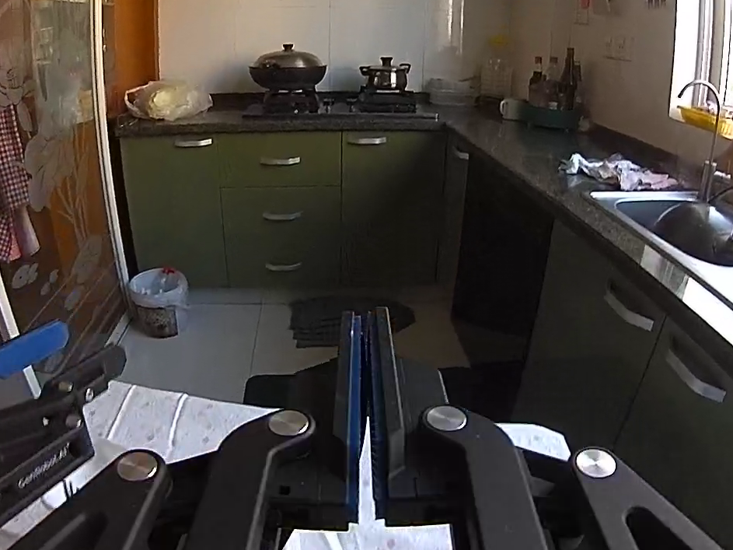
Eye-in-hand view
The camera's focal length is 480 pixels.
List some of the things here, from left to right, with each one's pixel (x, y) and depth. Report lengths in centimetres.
1. trash bin: [158, 296], 167.3 cm
2. white plastic bag: [169, 99], 172.1 cm
3. black wok: [272, 78], 183.1 cm
4. stainless steel pot: [288, 68], 180.4 cm
5. black floor mat: [315, 321], 188.3 cm
6. stainless steel pot: [386, 76], 192.2 cm
7. crumpled cloth: [628, 176], 101.3 cm

